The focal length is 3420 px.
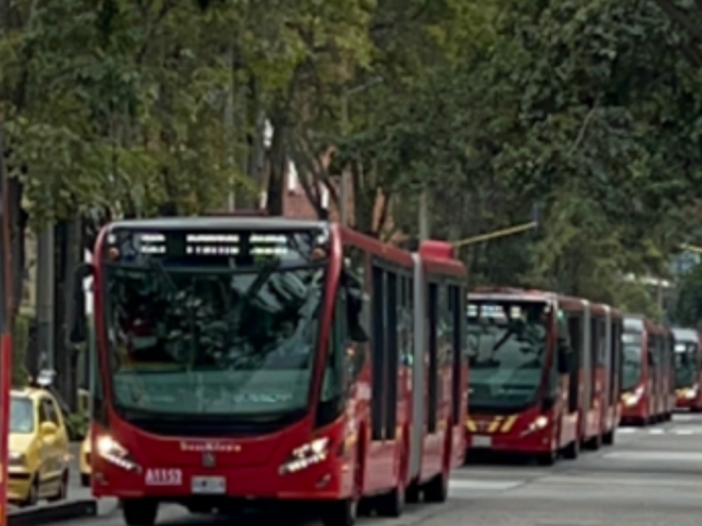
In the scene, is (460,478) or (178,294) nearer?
(178,294)

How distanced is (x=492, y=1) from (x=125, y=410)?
20392mm

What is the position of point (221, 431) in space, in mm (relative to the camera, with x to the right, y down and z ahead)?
(-1192, 1551, 31517)

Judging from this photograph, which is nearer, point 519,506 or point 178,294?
point 178,294

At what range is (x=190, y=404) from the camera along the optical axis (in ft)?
104

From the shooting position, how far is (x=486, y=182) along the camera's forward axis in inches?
2389

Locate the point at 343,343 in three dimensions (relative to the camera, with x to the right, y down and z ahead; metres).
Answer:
(-0.07, 0.76, 32.24)

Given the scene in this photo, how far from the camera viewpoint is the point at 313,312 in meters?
31.9

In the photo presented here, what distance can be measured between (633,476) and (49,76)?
15.6 metres

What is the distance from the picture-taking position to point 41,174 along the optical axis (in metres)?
40.3

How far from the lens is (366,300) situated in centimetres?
3377

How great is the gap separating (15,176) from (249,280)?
996 centimetres

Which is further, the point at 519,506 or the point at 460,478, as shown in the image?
the point at 460,478

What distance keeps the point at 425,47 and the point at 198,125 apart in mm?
15134

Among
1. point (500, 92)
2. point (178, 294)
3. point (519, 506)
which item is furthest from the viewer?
point (500, 92)

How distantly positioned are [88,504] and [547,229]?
41522mm

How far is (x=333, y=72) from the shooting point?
54709 millimetres

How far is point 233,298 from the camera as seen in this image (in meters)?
31.8

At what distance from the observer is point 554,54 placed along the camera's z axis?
4843cm

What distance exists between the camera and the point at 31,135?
133 ft

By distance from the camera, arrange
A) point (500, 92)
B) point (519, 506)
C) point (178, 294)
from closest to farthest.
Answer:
point (178, 294) < point (519, 506) < point (500, 92)

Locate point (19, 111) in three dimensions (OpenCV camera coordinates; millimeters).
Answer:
(-4044, -1859, 41669)

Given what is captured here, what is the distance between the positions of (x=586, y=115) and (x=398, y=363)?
12978mm
